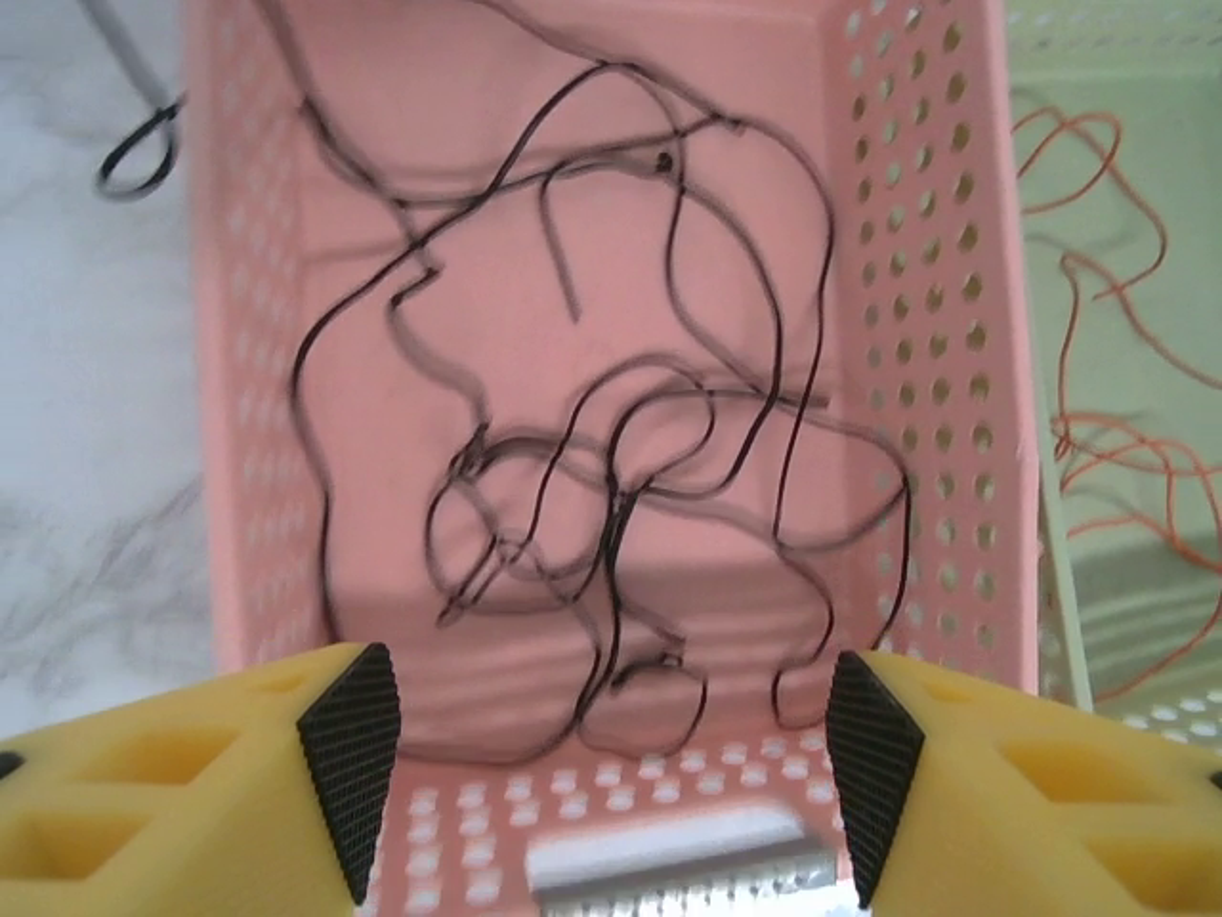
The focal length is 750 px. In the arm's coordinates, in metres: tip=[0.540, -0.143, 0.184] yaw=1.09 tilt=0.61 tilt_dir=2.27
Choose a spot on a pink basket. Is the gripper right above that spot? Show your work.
Pink basket: at (888, 86)
Going straight down, the gripper lands at: (493, 567)
Error right in the image ≈ 0.125 m
Error up in the image ≈ 0.163 m
Image right, in the arm's axes = (cos(yaw), sin(yaw)) = (cos(1.09), sin(1.09)) = (0.462, 0.887)
Image up, in the arm's axes = (-sin(yaw), cos(yaw)) = (-0.887, 0.462)
Move = error right × image right + error up × image up = 0.125 × (0.462, 0.887) + 0.163 × (-0.887, 0.462) = (-0.087, 0.186) m
Target = tip + move = (0.540, -0.143) + (-0.087, 0.186) = (0.453, 0.043) m
Length of the move = √((-0.087)² + 0.186²) = 0.205 m
Lined up (within 0.02 m)? 0.205 ≥ 0.02, so no
